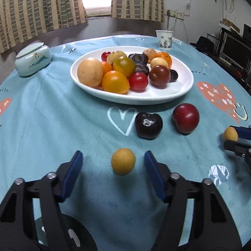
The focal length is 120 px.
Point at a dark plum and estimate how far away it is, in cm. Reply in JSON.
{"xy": [148, 125], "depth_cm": 13.5}
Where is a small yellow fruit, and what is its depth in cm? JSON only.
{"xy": [123, 161], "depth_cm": 11.1}
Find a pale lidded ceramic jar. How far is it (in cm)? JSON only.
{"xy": [33, 58], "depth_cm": 26.2}
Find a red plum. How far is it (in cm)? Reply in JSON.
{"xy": [185, 118], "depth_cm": 12.9}
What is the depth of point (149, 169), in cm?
10.1
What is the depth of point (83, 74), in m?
0.16
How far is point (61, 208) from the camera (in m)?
0.09
